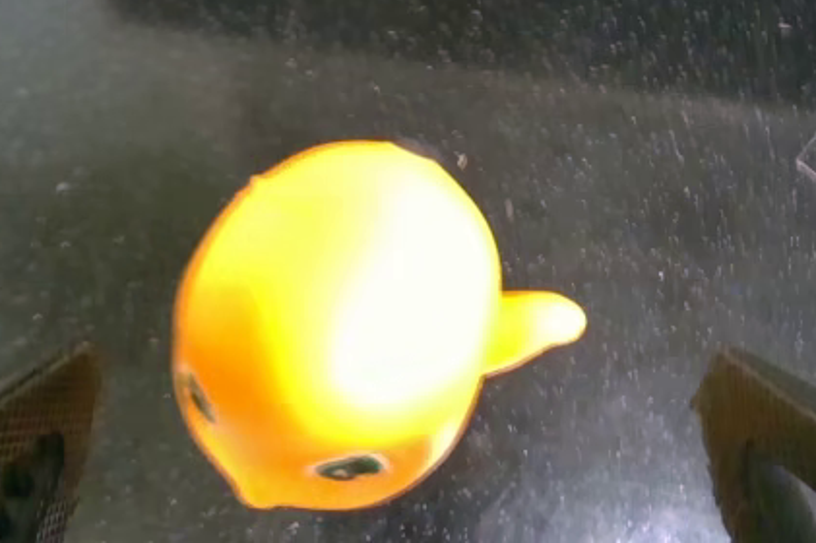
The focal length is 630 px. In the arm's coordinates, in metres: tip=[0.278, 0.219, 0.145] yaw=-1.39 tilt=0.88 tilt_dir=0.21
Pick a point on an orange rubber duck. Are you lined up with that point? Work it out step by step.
Orange rubber duck: pixel (340, 322)
Spot straight below the gripper: (363, 428)
Error right in the image ≈ -0.003 m
Error up in the image ≈ 0.015 m
Image right, in the arm's axes = (cos(yaw), sin(yaw)) = (cos(-1.39), sin(-1.39)) = (0.180, -0.984)
Image up, in the arm's axes = (-sin(yaw), cos(yaw)) = (0.984, 0.180)
Move = error right · image right + error up · image up = -0.003 · (0.180, -0.984) + 0.015 · (0.984, 0.180) = (0.014, 0.006) m
Goal = tip + move = (0.278, 0.219) + (0.014, 0.006) = (0.292, 0.225) m
Length of the move = √(0.014² + 0.006²) = 0.015 m
Lined up (within 0.02 m)? 0.015 < 0.02, so yes
